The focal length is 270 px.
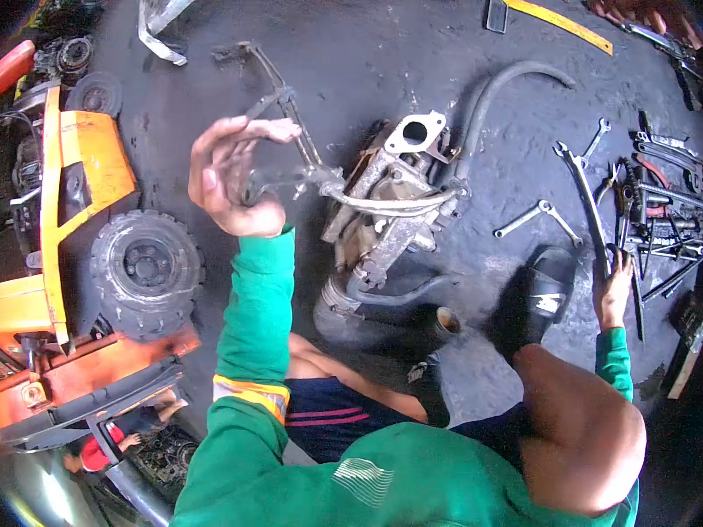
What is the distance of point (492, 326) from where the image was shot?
57.7cm

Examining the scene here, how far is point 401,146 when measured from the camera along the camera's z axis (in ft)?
1.328

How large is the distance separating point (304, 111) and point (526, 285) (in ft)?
2.172

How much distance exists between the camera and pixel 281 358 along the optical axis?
0.335 metres

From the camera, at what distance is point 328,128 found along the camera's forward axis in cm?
58.7

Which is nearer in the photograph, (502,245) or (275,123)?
(275,123)

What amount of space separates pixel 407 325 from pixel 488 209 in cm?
30.8

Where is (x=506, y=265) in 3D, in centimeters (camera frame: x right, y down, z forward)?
(34.0, 0.5, 52.8)

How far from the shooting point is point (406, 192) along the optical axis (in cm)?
38.2

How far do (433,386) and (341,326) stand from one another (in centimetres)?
31.9

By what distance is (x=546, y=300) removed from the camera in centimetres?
44.9

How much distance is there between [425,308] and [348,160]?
14.65 inches

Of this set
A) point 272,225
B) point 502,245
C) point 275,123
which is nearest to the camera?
point 275,123

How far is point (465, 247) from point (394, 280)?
0.185 meters

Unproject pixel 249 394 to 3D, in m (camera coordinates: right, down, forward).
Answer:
(-0.121, 0.154, 0.278)

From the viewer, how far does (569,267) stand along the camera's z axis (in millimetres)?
434

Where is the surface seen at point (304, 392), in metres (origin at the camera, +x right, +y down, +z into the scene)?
(-0.083, 0.226, 0.435)

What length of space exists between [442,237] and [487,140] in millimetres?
230

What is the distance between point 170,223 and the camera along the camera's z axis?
89.0 centimetres

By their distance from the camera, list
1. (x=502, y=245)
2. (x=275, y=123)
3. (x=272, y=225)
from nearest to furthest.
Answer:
(x=275, y=123) < (x=272, y=225) < (x=502, y=245)

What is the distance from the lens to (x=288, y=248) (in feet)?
0.965
